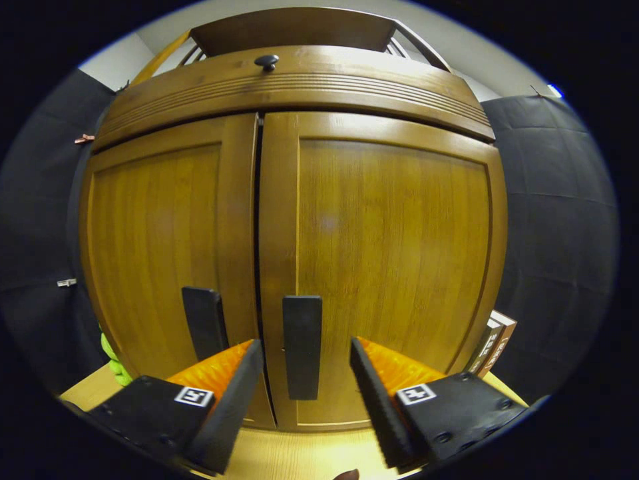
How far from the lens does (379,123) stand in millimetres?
170

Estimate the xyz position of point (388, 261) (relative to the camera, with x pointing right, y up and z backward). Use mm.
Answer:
(62, -22, -183)

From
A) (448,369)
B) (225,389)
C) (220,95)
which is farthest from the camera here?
(448,369)

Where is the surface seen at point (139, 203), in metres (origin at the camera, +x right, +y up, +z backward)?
(-0.186, 0.046, -0.161)

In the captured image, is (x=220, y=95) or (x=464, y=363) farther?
(x=464, y=363)

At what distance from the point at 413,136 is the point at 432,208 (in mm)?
82

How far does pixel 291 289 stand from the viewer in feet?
0.59

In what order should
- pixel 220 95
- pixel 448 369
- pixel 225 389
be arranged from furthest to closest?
pixel 448 369
pixel 220 95
pixel 225 389

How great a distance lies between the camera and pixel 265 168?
17.0 cm

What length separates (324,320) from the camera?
187 millimetres

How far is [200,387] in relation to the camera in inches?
2.64

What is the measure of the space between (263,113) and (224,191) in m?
0.10

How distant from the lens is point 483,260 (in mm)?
189

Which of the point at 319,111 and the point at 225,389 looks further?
the point at 319,111

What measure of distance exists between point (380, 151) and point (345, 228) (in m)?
0.09

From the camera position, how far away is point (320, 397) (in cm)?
20.2

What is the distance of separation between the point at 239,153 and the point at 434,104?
22.5cm

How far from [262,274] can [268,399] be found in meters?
0.21

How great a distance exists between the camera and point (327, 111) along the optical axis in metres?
0.17

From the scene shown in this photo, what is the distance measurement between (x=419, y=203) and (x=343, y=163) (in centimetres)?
8.0

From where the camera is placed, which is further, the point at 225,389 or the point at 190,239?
the point at 190,239

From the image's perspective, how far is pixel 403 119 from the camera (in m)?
0.18

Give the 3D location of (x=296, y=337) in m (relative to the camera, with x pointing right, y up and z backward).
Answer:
(-0.017, -0.088, -0.154)
